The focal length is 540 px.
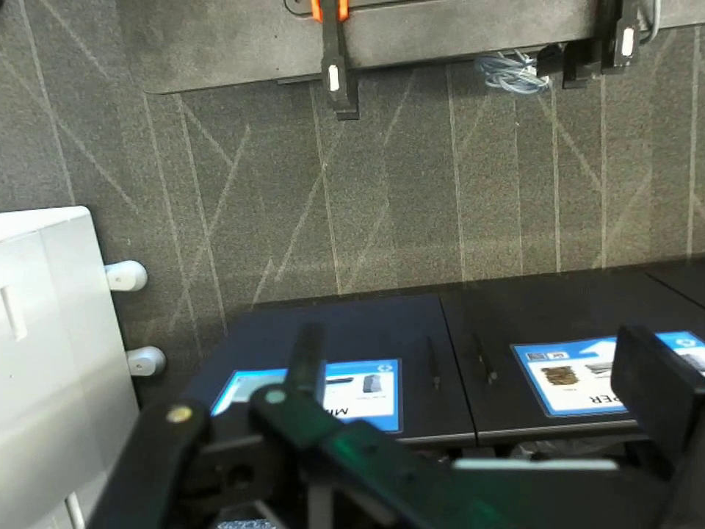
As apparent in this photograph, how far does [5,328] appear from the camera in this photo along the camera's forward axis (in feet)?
3.23

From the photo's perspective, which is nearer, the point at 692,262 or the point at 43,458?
the point at 43,458

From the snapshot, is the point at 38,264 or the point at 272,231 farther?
the point at 272,231

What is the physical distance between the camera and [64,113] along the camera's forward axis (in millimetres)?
1276

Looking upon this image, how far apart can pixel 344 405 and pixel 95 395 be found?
0.73 m

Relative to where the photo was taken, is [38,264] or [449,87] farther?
[449,87]

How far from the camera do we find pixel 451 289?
1.25 m

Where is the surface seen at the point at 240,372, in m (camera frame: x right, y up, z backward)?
(-0.195, -0.188, -0.944)

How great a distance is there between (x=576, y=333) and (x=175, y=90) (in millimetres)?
743

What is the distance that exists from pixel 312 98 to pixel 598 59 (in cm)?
86.7

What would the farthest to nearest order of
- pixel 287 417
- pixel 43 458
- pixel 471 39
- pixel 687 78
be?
pixel 687 78
pixel 43 458
pixel 471 39
pixel 287 417

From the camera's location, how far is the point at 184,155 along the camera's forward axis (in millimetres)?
1281

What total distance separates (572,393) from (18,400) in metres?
0.95

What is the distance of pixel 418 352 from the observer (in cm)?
91.8

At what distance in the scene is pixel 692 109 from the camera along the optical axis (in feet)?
3.78

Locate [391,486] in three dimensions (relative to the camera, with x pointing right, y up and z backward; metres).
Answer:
(0.006, -0.034, -0.082)

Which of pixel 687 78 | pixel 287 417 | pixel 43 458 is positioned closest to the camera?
pixel 287 417

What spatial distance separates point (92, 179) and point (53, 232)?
214mm

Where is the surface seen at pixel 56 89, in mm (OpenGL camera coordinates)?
(-678, 403, -1263)

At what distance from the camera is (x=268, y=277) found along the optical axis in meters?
1.35

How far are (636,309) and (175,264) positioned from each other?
1042 mm

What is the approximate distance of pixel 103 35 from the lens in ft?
4.02

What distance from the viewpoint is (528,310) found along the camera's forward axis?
104.5 centimetres
